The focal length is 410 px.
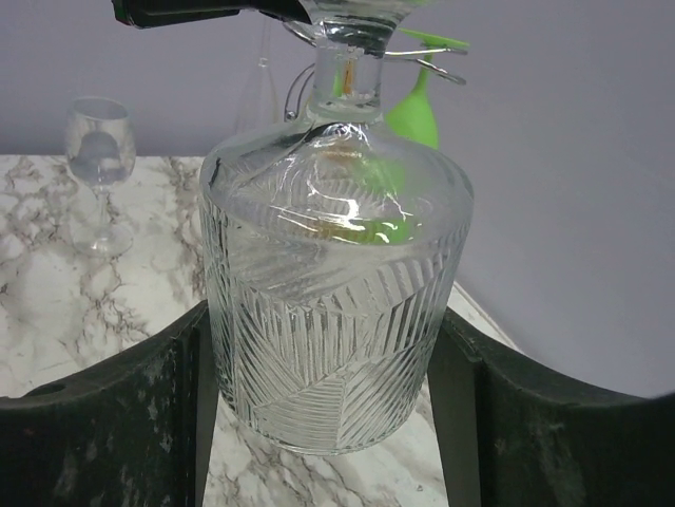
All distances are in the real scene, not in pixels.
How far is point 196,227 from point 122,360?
54.9 cm

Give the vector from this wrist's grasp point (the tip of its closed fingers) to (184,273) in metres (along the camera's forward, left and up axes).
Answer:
(0.384, 0.197, -0.002)

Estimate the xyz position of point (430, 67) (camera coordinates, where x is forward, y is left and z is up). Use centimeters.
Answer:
(41.2, -9.0, 19.0)

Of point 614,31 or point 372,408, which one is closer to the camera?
point 372,408

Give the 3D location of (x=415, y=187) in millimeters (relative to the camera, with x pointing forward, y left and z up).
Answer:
(88, -16, 15)

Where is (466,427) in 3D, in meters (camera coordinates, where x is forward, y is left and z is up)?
(0.088, -0.027, -0.036)

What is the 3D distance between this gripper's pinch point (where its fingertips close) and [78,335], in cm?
38.4

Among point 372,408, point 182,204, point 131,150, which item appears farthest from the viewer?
point 182,204

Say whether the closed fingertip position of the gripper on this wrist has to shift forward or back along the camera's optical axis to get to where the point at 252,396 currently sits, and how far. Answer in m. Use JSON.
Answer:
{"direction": "back", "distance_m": 0.047}

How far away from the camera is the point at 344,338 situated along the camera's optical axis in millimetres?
89

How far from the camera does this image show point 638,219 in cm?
49.3

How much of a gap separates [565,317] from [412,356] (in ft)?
1.870

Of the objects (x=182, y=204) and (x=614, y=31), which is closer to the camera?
(x=614, y=31)

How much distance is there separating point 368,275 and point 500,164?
24.15 inches

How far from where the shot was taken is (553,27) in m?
0.537

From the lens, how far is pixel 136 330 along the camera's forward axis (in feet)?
1.472

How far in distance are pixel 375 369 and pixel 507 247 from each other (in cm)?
60.2

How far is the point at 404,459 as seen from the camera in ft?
1.420

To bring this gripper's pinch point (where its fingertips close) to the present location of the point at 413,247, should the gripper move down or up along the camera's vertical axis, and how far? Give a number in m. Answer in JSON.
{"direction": "up", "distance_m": 0.021}

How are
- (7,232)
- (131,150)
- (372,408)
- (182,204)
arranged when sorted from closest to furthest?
(372,408), (131,150), (7,232), (182,204)

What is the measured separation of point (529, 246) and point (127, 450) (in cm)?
62.8

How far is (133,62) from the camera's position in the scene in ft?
2.145

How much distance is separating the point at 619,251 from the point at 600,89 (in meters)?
0.203

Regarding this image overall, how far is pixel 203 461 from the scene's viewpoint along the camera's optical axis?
0.112 metres

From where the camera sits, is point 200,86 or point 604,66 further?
point 200,86

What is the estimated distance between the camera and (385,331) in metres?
0.091

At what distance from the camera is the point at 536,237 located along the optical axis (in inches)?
23.67
